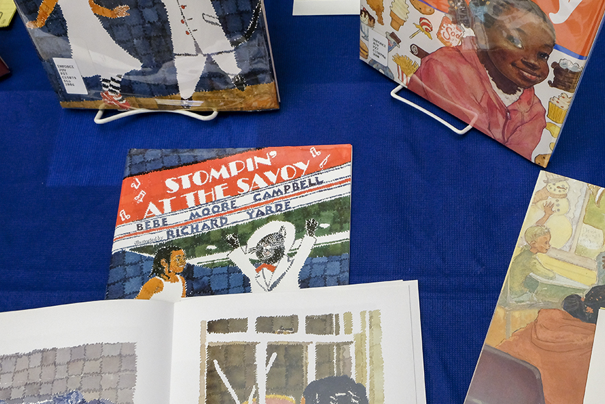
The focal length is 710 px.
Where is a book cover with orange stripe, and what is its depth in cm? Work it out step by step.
Position in the image: (231, 220)
Opposite edges: (115, 237), (351, 205)
Apparent size = sqrt((351 - 115)**2 + (237 - 205)**2) = 238 px
Real size ~ 23.0 cm
Distance = focal length * real size / apparent size = 710 * 23.0 / 238 = 68.6 cm
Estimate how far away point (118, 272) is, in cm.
67.1
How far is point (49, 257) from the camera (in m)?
0.68
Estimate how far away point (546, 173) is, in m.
0.71
